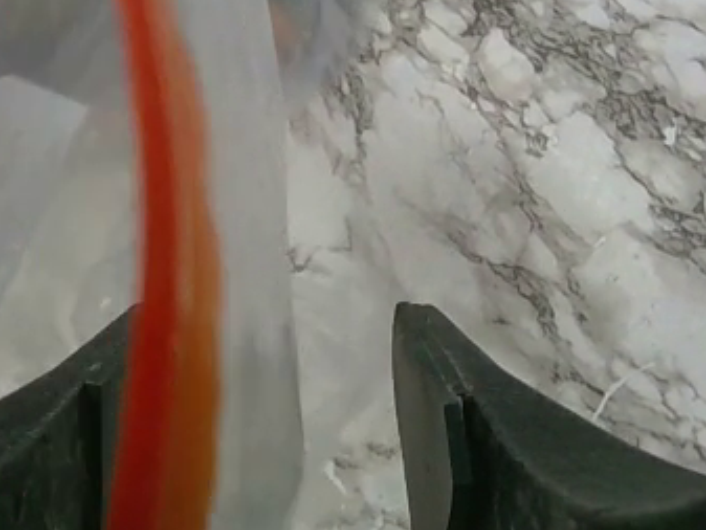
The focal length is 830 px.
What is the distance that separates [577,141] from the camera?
1.263 feet

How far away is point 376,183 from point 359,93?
50 millimetres

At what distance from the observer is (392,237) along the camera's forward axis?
0.411 m

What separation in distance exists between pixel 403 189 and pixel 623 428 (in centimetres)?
14.9

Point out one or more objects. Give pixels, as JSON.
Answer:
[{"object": "zipper", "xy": [166, 338]}]

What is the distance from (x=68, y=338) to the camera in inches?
18.10

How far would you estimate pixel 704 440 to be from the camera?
35.2 centimetres

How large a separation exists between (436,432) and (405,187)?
0.313 m

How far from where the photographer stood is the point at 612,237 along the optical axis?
374 mm

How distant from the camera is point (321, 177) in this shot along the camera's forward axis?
429 mm

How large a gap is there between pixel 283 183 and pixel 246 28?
0.092 meters

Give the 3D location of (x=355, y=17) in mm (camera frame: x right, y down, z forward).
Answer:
(1, -132, 434)

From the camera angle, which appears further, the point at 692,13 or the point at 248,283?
the point at 248,283

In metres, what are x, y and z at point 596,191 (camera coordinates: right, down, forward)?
(0.110, -0.034, 0.379)

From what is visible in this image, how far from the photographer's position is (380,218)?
16.33 inches

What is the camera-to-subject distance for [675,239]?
0.365 metres

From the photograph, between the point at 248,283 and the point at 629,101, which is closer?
the point at 629,101

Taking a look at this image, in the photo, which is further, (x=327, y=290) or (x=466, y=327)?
(x=327, y=290)
